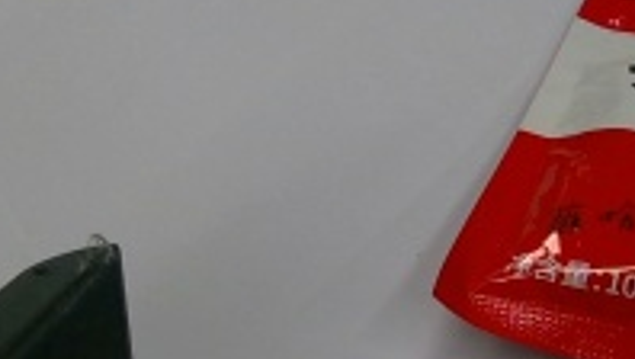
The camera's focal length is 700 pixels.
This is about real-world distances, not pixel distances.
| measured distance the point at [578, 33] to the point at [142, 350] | 16.2 centimeters |
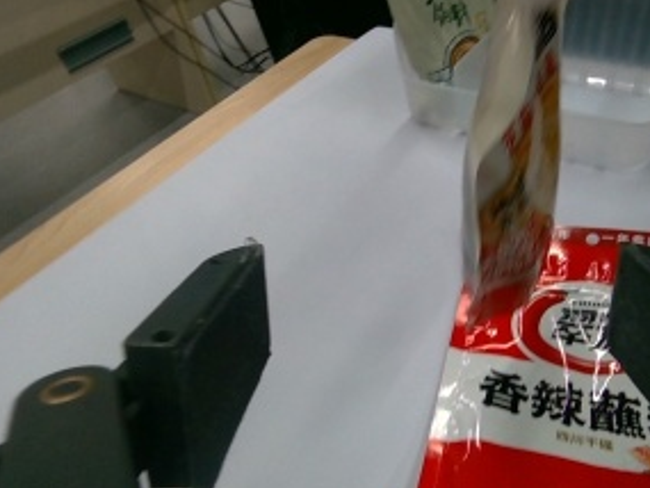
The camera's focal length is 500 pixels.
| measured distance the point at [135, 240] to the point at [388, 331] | 22.9 centimeters |
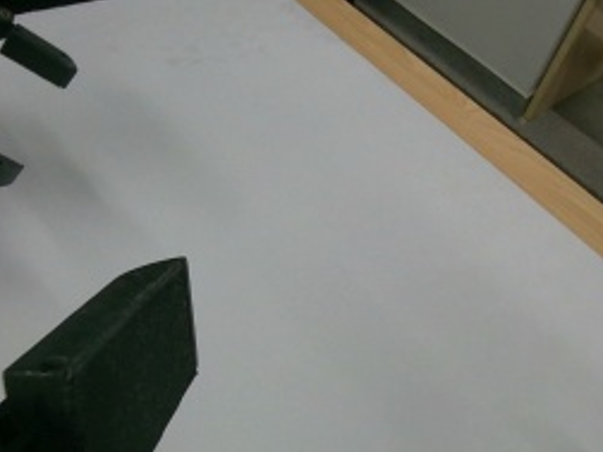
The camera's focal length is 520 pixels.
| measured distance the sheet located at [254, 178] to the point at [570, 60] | 134.0 centimeters |
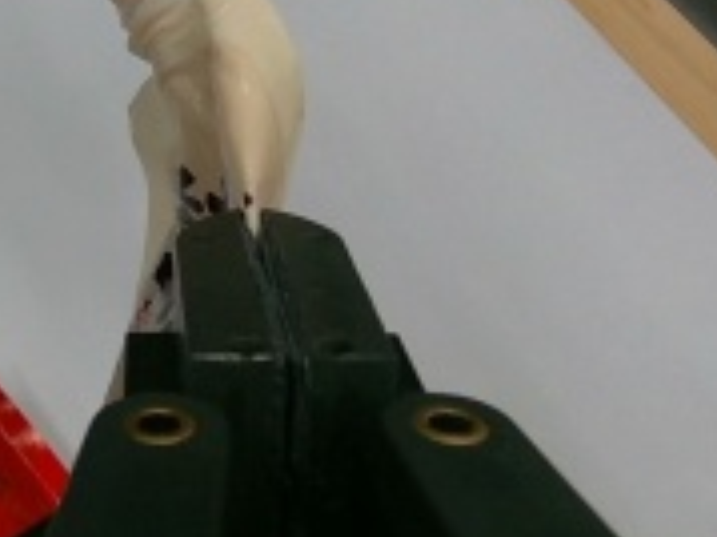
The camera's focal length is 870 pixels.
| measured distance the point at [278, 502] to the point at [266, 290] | 2.3 centimeters |
